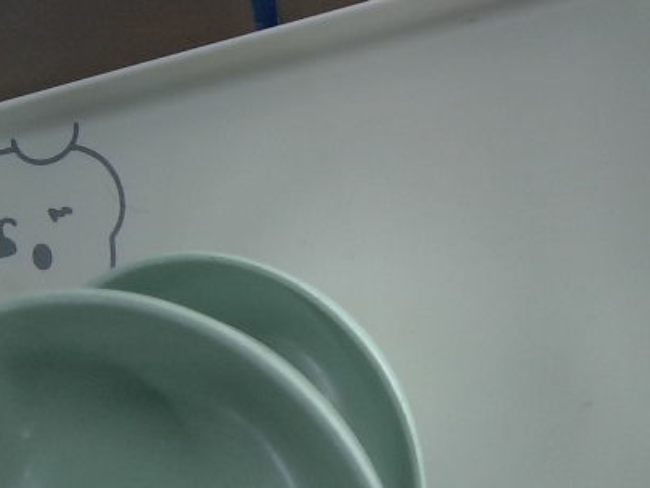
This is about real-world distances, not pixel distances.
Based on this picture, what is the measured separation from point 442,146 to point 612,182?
0.187 feet

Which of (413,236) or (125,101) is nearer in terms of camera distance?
(413,236)

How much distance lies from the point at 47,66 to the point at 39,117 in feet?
0.068

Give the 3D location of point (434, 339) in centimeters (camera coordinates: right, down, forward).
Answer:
(3.8, 3.3, 25.7)

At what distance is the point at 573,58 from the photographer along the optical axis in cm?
24.2

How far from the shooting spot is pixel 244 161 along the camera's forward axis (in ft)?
0.898

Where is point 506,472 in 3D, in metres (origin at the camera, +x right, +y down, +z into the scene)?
(0.061, 0.077, 0.252)

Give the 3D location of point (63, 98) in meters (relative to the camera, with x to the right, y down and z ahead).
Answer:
(-0.103, -0.057, 0.293)

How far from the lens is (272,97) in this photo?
270 millimetres

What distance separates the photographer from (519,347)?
250 millimetres

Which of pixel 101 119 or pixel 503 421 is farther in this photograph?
pixel 101 119

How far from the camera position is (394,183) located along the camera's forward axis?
0.259 meters

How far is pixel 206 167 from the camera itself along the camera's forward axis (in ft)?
0.912

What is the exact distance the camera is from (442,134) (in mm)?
254

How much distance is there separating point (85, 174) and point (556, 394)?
19.2 centimetres

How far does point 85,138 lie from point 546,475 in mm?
209

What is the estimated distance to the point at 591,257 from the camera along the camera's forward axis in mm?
243

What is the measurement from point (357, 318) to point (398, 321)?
1.5 centimetres

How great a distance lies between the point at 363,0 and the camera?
26.2 centimetres

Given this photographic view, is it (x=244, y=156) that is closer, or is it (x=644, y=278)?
(x=644, y=278)

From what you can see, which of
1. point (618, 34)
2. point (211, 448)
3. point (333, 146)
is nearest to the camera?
point (211, 448)

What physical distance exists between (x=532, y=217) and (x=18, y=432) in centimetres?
16.7

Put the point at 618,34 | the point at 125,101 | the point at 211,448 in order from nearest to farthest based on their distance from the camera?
the point at 211,448, the point at 618,34, the point at 125,101
